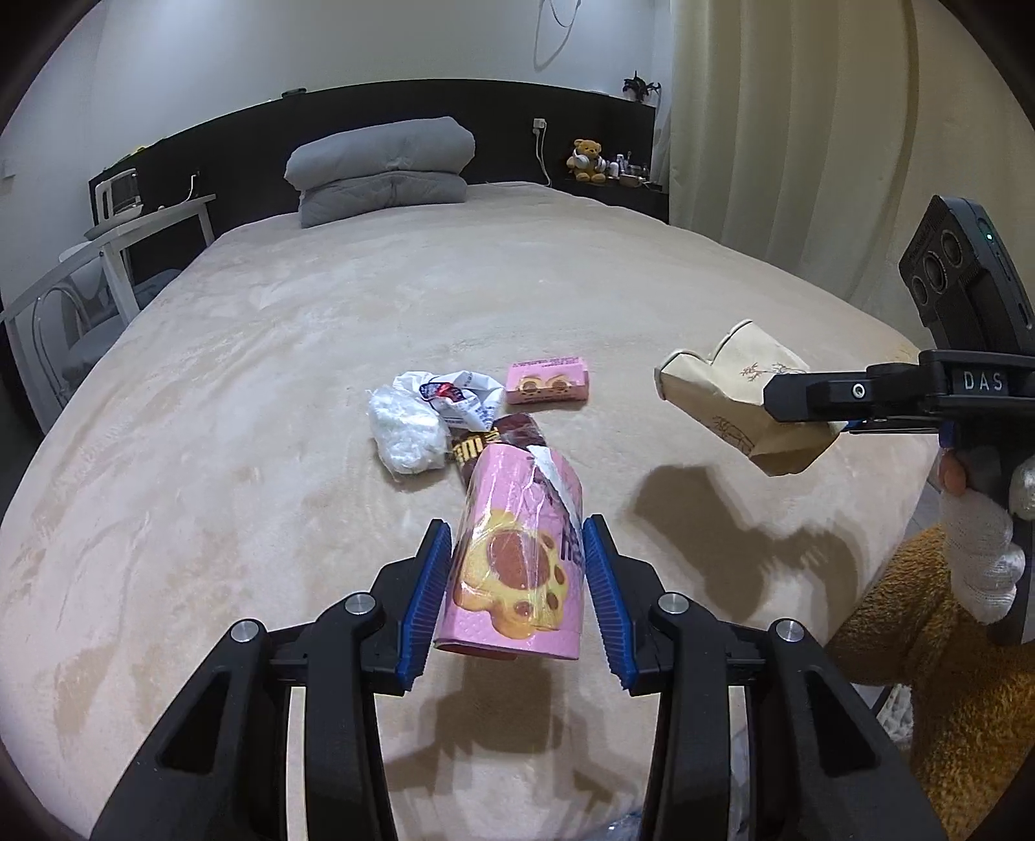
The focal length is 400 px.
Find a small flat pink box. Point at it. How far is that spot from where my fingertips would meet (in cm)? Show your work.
Where the fingertips would meet: pixel (519, 535), depth ≈ 13.1 cm
Small flat pink box: pixel (548, 382), depth ≈ 29.9 cm
Ahead = object depth - fingertip depth = 29.9 - 13.1 = 16.8 cm
Right of the fingertips ≈ 2.2 cm
Down from the fingertips ≈ -7.2 cm
Straight-line distance = sqrt(ahead^2 + right^2 + down^2) = sqrt(16.8^2 + 2.2^2 + (-7.2)^2) = 18.4 cm
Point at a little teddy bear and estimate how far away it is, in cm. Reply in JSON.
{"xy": [585, 158], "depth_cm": 170.0}
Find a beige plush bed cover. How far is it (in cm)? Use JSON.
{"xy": [259, 388], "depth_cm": 31.1}
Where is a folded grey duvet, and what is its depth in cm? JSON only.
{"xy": [382, 168], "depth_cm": 109.4}
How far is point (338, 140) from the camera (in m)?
1.009
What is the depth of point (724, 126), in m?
1.290
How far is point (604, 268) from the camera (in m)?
0.585
